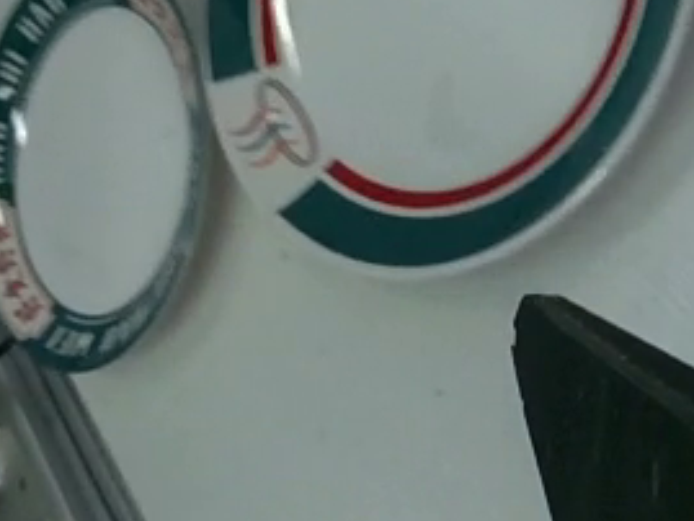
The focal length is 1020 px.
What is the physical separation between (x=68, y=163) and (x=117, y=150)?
4.1 cm

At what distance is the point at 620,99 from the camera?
0.286m

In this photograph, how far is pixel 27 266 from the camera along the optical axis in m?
0.505

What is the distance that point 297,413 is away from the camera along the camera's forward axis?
389 millimetres

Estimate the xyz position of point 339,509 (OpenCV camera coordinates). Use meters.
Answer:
(-0.004, 0.088, 0.375)

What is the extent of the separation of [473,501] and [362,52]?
6.13 inches

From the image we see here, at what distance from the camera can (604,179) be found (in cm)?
30.5

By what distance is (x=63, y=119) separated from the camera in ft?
1.602

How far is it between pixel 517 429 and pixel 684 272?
7.2cm

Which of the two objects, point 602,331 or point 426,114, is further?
point 426,114

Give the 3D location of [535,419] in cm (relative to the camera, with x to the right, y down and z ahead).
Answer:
(2.5, 2.1, 14.4)

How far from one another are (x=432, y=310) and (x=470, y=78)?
7.8 cm

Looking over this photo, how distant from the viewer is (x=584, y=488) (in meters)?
0.127

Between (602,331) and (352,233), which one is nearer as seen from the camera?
(602,331)

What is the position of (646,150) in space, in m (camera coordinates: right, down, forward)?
(0.084, -0.032, 0.297)

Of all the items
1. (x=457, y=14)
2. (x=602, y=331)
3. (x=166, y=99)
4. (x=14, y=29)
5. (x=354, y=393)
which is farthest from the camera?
(x=14, y=29)

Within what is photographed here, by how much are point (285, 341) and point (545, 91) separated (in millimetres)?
143

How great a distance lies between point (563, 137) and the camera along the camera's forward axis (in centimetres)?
30.4

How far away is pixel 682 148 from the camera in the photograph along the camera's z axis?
0.951 feet

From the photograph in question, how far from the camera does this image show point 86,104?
47.6cm

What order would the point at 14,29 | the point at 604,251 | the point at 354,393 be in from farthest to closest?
the point at 14,29
the point at 354,393
the point at 604,251

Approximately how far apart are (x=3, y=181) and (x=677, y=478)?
0.471 meters
